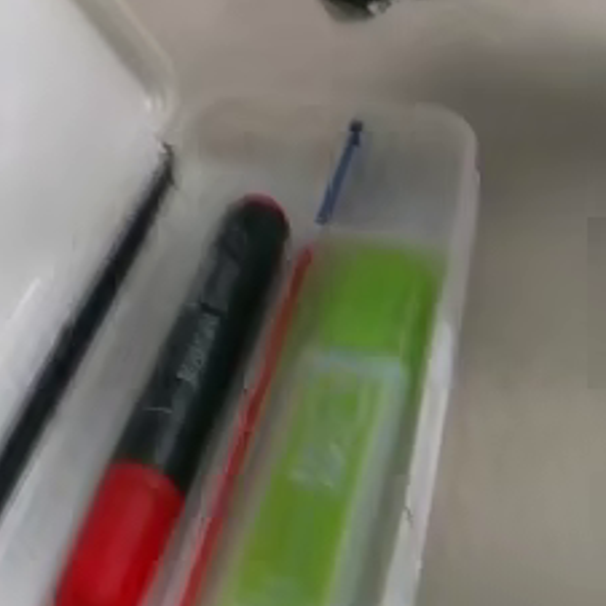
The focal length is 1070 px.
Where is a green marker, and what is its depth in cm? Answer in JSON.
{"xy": [293, 575], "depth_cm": 20.2}
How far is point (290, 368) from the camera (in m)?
0.250
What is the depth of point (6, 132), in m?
0.270
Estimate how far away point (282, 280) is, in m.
0.277
